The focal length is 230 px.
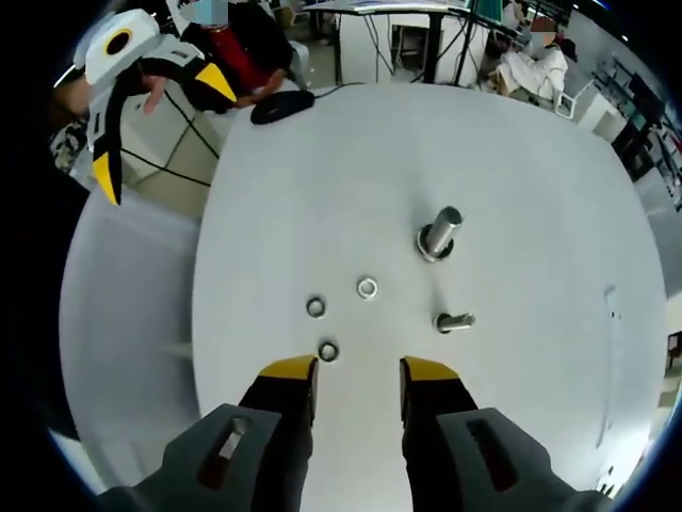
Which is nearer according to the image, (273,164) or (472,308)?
(472,308)

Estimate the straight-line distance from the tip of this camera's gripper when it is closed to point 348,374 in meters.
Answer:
0.068

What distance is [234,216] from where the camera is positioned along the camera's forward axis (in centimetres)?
24.6

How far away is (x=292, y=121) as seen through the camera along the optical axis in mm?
297

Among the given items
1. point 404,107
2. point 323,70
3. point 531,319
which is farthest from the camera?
point 323,70

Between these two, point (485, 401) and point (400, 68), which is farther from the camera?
point (400, 68)

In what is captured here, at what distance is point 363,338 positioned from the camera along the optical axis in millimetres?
191

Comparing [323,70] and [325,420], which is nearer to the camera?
[325,420]

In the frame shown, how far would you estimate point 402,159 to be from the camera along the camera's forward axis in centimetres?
25.3

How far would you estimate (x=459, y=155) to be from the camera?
252mm

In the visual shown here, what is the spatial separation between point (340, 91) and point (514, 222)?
346mm

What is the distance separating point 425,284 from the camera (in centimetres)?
20.2

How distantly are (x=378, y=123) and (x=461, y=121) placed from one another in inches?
5.46

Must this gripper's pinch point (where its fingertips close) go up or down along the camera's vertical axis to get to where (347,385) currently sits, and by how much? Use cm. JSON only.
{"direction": "down", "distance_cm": 4.8}

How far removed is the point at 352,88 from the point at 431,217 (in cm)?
29.1

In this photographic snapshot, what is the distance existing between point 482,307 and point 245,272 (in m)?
0.242

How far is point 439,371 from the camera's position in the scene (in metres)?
0.085

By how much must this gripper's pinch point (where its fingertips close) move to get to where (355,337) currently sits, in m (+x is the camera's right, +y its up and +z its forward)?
(0.001, -0.006, 0.067)

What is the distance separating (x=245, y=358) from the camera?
0.625 ft

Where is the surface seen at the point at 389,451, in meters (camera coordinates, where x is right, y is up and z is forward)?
(0.037, -0.177, 0.152)

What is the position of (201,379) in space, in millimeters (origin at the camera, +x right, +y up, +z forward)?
(-162, -129, 184)

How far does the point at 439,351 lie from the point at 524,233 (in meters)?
0.175

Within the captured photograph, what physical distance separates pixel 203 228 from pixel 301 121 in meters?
0.213

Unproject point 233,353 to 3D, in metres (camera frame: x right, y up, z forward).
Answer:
(-0.116, -0.093, 0.193)

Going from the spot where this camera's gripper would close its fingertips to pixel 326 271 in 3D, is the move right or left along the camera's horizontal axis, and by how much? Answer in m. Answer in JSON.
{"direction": "left", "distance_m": 0.026}

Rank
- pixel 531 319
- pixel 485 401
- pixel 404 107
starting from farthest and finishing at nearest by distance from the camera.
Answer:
pixel 404 107
pixel 531 319
pixel 485 401

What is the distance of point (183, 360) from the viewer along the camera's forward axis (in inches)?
7.92
